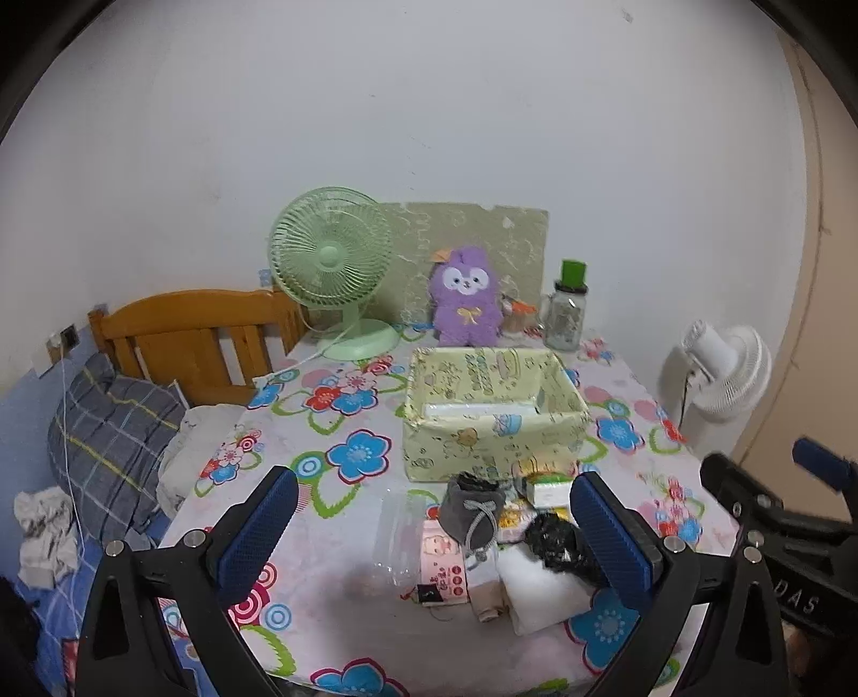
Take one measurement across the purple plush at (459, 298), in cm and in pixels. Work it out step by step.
True size ≈ 13.7 cm
Edge pixels: (432, 302), (498, 294)
Size in the image = √((498 - 432)² + (302 - 294)²) = 66 px
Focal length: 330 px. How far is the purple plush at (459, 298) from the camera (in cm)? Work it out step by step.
Depth = focal length × true size / size in the image = 330 × 13.7 / 66 = 68.5 cm
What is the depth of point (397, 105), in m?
0.525
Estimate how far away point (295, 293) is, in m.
0.530
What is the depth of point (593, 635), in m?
0.198
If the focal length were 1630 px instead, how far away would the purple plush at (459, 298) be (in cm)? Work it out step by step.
Depth = focal length × true size / size in the image = 1630 × 13.7 / 66 = 338.3 cm
